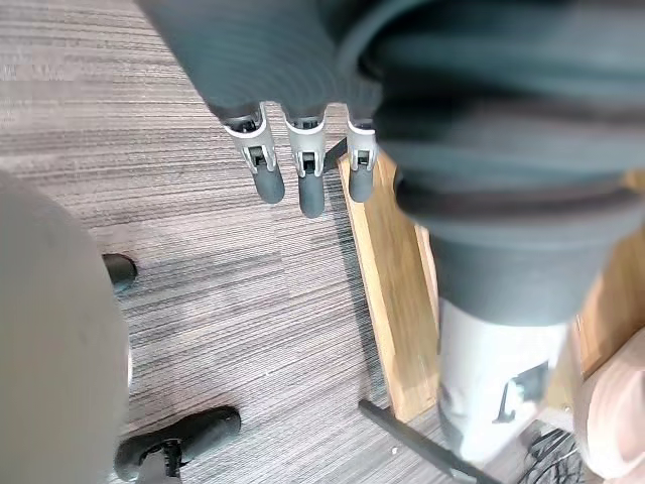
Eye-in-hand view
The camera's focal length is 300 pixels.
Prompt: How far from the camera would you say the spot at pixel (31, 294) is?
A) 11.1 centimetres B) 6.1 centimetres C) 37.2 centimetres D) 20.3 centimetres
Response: A)

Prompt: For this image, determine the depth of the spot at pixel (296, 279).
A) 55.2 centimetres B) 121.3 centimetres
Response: A)

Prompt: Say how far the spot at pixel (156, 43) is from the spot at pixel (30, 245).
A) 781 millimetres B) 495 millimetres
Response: B)

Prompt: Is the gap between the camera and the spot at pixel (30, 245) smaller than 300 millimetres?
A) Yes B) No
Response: A)

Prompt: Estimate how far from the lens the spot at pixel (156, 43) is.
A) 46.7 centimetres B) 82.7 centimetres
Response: A)

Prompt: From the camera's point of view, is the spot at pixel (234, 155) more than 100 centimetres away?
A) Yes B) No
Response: B)

